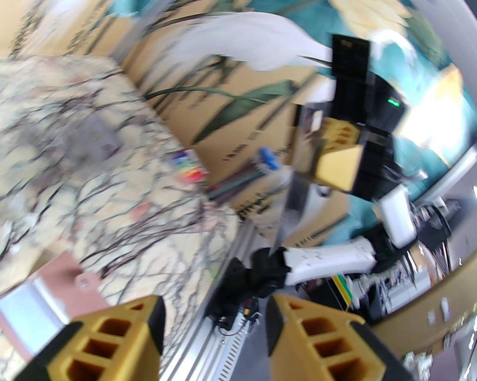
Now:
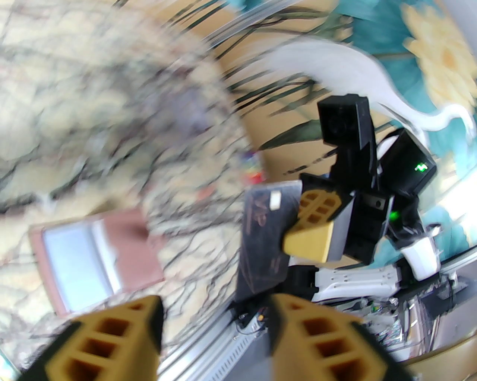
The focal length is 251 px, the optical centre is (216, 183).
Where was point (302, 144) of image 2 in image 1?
[232, 124]
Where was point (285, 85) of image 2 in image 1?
[197, 72]
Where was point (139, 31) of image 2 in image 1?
[35, 77]
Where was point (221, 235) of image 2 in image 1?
[172, 245]
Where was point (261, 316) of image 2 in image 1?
[246, 310]
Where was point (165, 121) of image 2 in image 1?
[78, 156]
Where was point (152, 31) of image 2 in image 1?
[49, 71]
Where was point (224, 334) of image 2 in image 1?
[211, 341]
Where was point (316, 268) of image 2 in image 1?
[284, 248]
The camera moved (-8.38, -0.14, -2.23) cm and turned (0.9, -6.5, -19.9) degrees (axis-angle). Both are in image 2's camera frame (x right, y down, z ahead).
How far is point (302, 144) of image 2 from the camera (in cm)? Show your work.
Match in image 1: (232, 124)
Lens distortion: too large to triangulate
Depth ≈ 72.8 cm
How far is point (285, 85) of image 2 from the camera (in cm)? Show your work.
Match in image 1: (197, 72)
Lens distortion: too large to triangulate
Depth ≈ 72.0 cm
